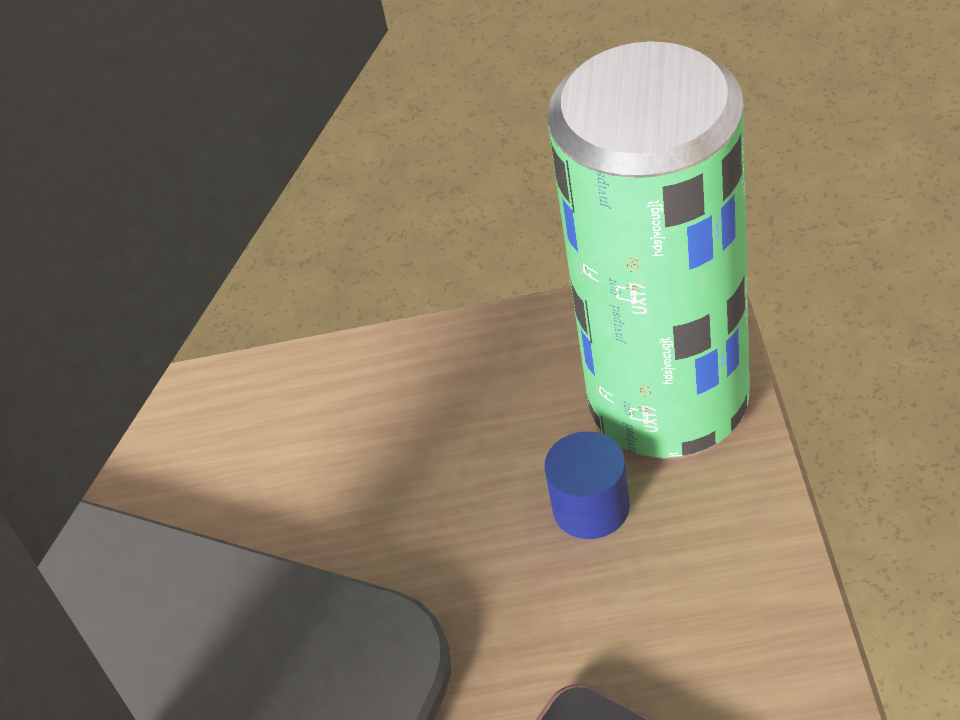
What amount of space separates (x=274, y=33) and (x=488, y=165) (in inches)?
59.02

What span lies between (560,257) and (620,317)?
1377 millimetres

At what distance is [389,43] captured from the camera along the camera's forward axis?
2132 millimetres

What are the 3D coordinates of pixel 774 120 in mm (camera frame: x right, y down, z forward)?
(352, -287, 1936)

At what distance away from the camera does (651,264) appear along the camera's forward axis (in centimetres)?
44.9

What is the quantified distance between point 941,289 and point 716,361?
131.7cm

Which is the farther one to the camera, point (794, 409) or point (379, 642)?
point (794, 409)

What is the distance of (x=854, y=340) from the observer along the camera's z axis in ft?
5.597

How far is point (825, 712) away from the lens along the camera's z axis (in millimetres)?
460

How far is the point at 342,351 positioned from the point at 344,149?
1466 mm

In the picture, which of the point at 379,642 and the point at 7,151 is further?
the point at 379,642

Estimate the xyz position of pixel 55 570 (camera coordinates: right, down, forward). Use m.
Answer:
(-0.136, 0.067, 0.517)

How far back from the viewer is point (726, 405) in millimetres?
508

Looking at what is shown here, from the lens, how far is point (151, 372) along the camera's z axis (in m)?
0.443

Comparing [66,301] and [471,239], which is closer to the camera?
[66,301]

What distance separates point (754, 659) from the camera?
1.554ft

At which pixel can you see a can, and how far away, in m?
(656, 243), 0.443 m

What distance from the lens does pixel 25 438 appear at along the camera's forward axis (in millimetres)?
396
